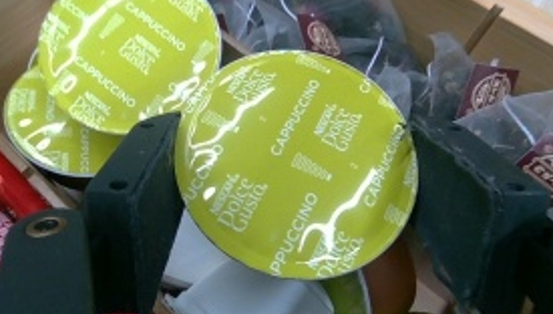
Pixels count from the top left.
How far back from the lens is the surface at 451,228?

Roughly 8.2cm from the viewpoint.

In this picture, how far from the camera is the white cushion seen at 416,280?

I don't see the white cushion anywhere in the frame.

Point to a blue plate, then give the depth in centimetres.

I can't find the blue plate in this picture.

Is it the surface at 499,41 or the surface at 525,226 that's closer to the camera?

I'd say the surface at 525,226.

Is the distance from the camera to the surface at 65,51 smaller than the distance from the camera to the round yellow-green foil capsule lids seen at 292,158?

no

